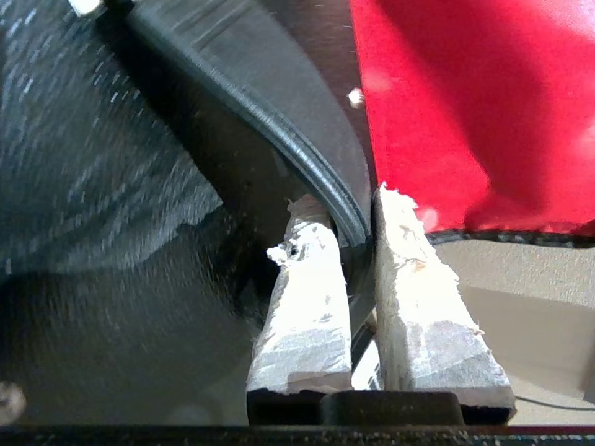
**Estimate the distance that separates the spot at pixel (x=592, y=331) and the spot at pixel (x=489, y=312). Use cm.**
9 centimeters

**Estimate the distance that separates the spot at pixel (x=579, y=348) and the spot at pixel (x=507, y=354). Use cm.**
8 centimeters

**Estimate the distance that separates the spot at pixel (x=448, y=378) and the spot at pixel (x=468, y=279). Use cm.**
34 centimeters

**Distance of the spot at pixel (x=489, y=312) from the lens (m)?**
0.40 meters

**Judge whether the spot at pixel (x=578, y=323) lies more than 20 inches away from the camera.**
no

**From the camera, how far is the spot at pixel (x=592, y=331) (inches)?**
14 inches

